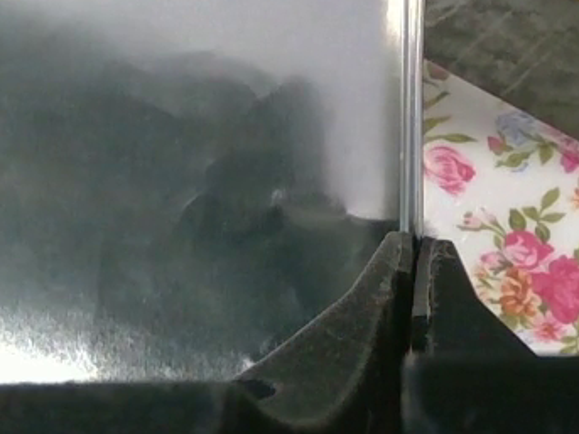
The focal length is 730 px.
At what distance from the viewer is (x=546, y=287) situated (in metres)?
0.260

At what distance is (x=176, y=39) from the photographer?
0.546 feet

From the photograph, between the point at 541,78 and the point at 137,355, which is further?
the point at 541,78

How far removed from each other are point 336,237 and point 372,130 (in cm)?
2.5

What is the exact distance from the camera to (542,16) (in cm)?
22.8

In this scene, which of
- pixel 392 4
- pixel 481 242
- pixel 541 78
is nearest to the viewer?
pixel 392 4

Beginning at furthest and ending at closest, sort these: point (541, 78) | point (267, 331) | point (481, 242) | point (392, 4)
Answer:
point (481, 242), point (541, 78), point (267, 331), point (392, 4)

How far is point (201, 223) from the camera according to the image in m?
0.175

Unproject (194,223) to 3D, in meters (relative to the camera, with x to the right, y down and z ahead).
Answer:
(-0.020, 0.001, 0.176)

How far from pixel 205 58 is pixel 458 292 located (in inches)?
3.38

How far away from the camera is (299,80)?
163mm

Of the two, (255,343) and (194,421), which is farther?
(255,343)

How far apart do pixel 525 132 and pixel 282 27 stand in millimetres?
115

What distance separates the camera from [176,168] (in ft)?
0.573

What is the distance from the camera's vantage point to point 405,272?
123mm

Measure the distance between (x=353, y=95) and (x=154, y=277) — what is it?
0.063 m

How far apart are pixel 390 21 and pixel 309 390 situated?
9.8 cm

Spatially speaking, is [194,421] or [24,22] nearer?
[194,421]

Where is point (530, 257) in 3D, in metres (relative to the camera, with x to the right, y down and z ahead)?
(0.087, 0.015, 0.257)

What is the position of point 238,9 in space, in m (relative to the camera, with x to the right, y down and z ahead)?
(-0.010, -0.045, 0.161)

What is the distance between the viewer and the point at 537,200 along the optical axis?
0.816 ft

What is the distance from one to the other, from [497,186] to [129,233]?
0.131 metres

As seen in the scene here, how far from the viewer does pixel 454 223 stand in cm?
26.3
